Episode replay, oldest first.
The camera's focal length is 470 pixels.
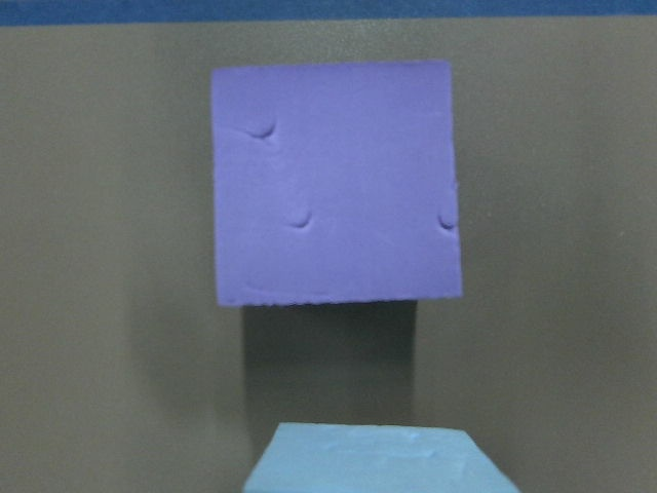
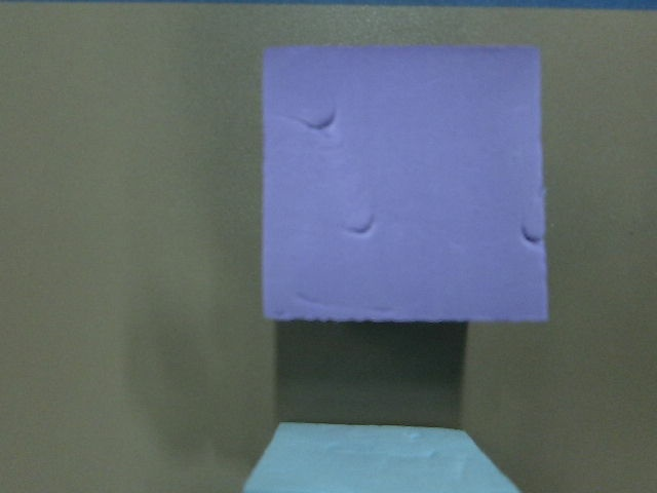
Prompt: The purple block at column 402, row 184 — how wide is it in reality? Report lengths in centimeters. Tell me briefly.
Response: Looks like 6.0 centimetres.

